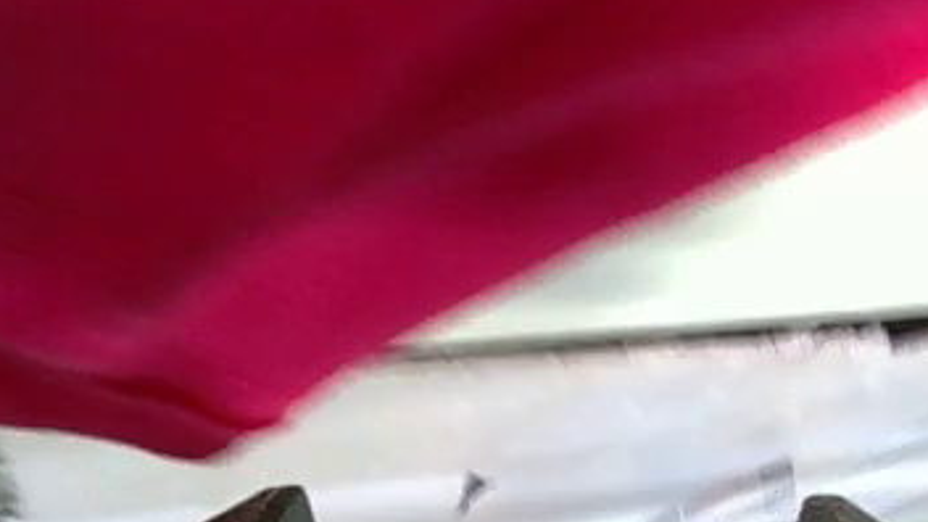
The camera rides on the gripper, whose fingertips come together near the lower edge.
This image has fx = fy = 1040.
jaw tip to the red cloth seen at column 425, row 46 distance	8 cm
